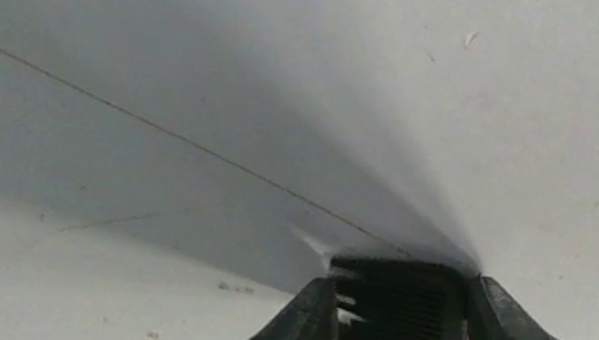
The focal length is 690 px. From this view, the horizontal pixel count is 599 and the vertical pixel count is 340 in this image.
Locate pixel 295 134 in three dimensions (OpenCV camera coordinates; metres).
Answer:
(0.000, -0.006, 0.133)

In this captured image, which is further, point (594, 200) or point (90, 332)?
point (90, 332)

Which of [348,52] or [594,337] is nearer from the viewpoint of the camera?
[348,52]

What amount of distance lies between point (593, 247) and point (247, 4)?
8.2 centimetres

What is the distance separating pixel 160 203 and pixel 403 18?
6.3cm

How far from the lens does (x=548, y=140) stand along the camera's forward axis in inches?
4.87

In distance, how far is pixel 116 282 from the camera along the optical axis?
0.525ft

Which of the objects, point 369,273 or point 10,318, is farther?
point 10,318

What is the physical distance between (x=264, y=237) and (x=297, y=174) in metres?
0.017

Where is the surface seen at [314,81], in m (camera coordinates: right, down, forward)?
(0.003, -0.016, 0.126)

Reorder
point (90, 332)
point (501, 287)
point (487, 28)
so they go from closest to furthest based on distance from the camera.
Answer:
point (487, 28) < point (501, 287) < point (90, 332)

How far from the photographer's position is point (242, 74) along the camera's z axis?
0.128 metres

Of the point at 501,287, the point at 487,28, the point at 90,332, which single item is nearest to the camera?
the point at 487,28

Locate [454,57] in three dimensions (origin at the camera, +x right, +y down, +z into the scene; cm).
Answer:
(2.7, -2.0, 11.9)

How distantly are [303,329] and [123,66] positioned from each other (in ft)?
0.189

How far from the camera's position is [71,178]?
146 mm

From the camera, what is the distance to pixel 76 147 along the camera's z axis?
0.142 m

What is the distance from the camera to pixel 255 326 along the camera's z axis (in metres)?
0.161

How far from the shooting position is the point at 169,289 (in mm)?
158

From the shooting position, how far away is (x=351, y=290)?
0.150m

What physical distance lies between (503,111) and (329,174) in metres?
0.036

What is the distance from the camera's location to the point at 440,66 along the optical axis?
12.0 centimetres
